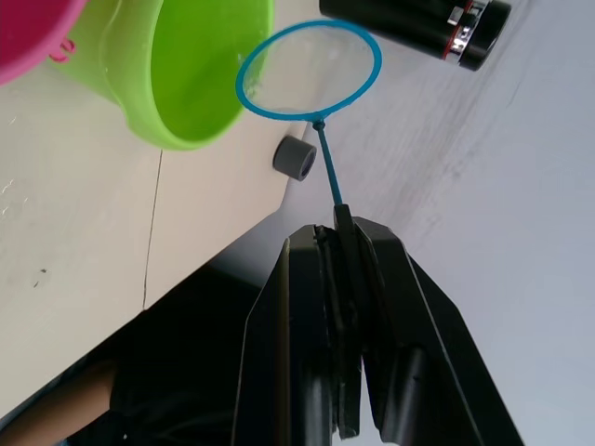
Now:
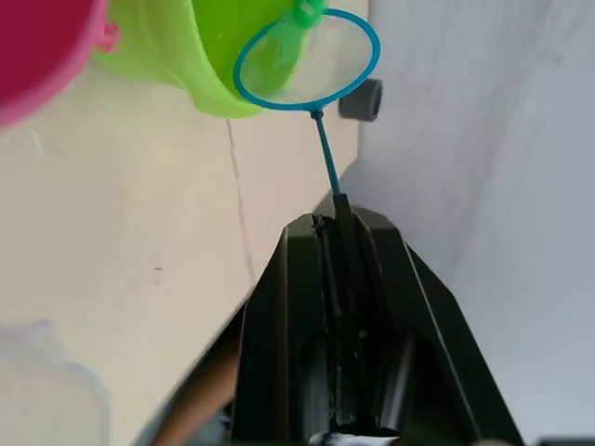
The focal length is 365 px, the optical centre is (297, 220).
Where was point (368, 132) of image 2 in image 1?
[294, 189]
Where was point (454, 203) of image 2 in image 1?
hidden
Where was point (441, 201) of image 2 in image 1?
hidden
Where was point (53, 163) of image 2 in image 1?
out of view
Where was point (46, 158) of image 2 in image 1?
out of view
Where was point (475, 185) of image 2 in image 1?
hidden
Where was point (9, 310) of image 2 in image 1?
out of view
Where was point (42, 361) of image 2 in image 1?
out of view
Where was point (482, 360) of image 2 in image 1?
on the gripper
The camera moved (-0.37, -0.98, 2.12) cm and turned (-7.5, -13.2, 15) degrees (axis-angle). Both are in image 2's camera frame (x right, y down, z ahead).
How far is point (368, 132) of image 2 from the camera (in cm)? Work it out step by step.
Match in image 1: (294, 189)
Lens distortion: small
Without the rotation = (294, 189) rotated by (7.5, 13.2, -15) degrees = (365, 130)
Parallax in x = 365 - 368 = -3 px, too small to triangulate
Depth by eye ≈ 75.7 cm
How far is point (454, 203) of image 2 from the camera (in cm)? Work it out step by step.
Match in image 1: hidden, so can't triangulate
Depth by eye ≈ 76.0 cm
